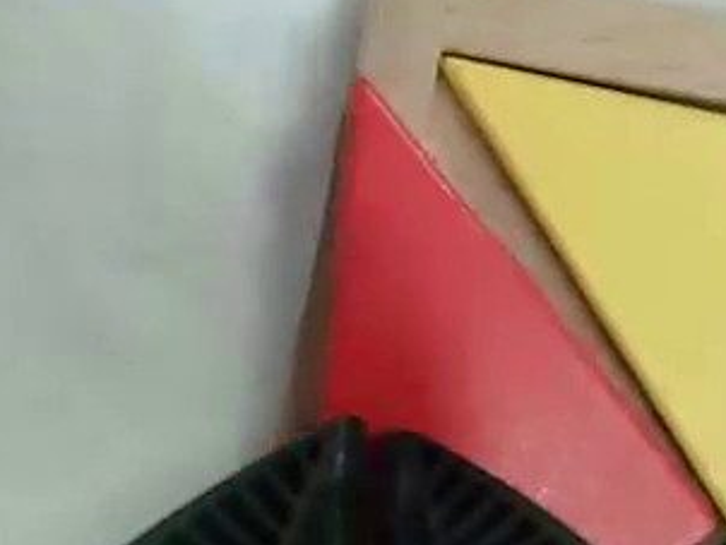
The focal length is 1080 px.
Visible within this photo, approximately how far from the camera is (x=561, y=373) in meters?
0.124

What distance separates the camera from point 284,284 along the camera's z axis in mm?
134

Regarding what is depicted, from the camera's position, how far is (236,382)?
0.135m

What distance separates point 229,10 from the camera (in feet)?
0.429

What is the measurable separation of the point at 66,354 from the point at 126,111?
31 millimetres

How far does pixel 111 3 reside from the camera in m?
0.132

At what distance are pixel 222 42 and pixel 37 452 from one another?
0.056 m

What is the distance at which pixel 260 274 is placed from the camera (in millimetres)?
134

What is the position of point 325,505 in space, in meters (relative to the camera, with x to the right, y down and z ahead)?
(-0.004, 0.024, 0.113)

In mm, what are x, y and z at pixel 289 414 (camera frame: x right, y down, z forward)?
(-9, 18, 134)

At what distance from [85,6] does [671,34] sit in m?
0.069

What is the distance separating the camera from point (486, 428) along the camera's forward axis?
12.6cm

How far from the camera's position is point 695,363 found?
12.3 centimetres

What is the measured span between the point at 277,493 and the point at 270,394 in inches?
0.96

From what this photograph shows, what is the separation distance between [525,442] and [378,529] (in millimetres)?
20

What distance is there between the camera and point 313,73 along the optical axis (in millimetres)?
131

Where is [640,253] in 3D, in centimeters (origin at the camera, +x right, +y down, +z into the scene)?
(3.2, -0.2, 12.2)
